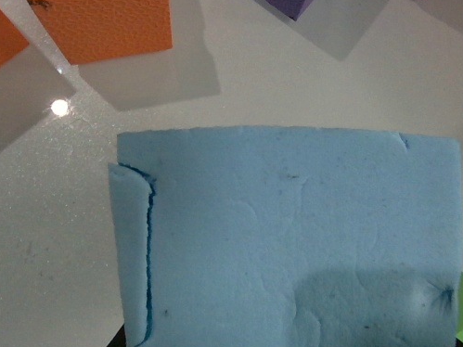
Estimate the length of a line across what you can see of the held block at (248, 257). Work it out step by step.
Actual size ~ 5.8 cm
Opposite edges: (117, 257), (462, 257)
Size in pixels = 462 - 117 = 345 px
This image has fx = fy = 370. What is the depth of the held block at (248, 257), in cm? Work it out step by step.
Depth = focal length * actual size / size in pixels = 370 * 5.8 / 345 = 6.2 cm
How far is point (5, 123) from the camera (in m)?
0.205
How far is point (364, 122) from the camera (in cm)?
22.3
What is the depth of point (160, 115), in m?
0.212
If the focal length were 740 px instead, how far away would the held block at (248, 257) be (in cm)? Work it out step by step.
Depth = focal length * actual size / size in pixels = 740 * 5.8 / 345 = 12.4 cm
